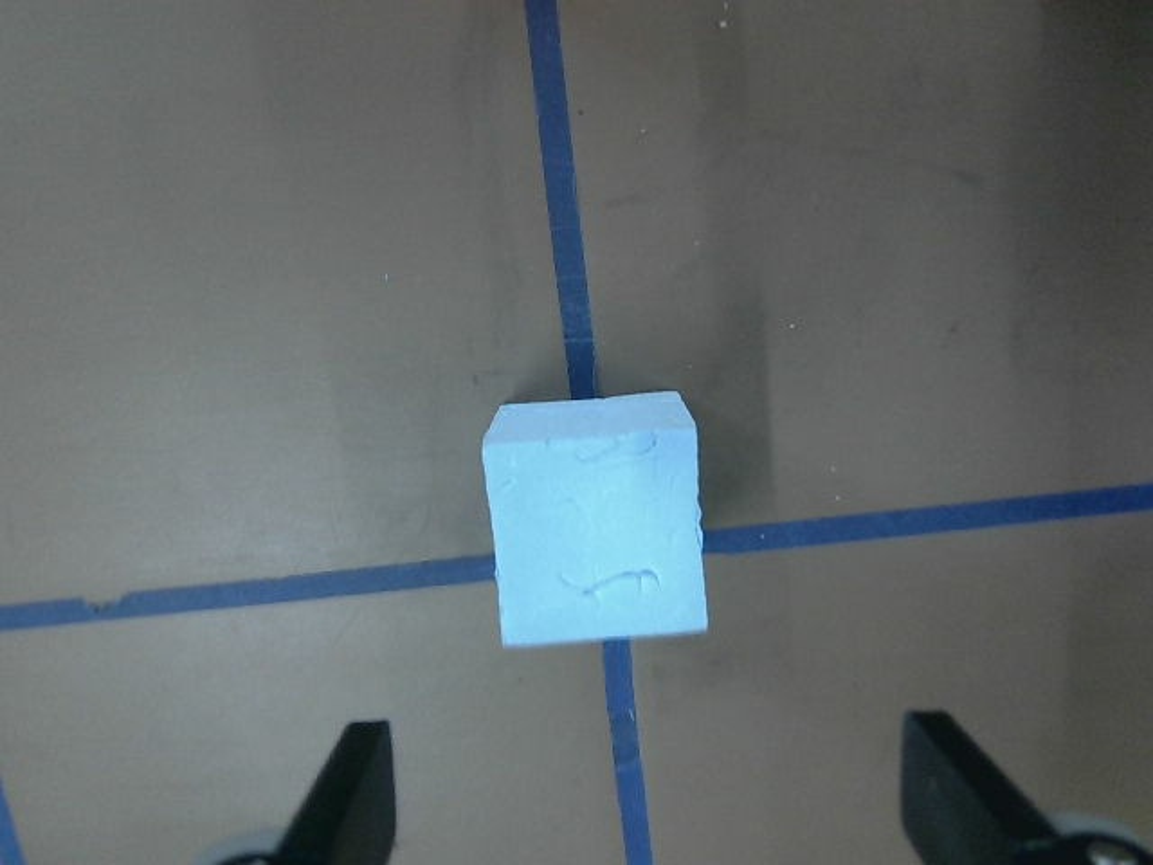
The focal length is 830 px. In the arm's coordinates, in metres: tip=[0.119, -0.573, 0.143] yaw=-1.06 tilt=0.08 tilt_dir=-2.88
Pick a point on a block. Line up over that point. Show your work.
Block: at (590, 478)
Going straight down, the gripper lands at: (629, 591)
Offset right in the image ≈ -0.011 m
Offset up in the image ≈ 0.034 m
Image right, in the arm's axes = (cos(yaw), sin(yaw)) = (cos(-1.06), sin(-1.06)) = (0.489, -0.872)
Image up, in the arm's axes = (-sin(yaw), cos(yaw)) = (0.872, 0.489)
Move = offset right * image right + offset up * image up = -0.011 * (0.489, -0.872) + 0.034 * (0.872, 0.489) = (0.024, 0.026) m
New position = tip + move = (0.119, -0.573) + (0.024, 0.026) = (0.143, -0.547) m
Distance to move = sqrt(0.024^2 + 0.026^2) = 0.035 m
Lined up before the move (within 0.02 m)? 0.035 >= 0.02, so no
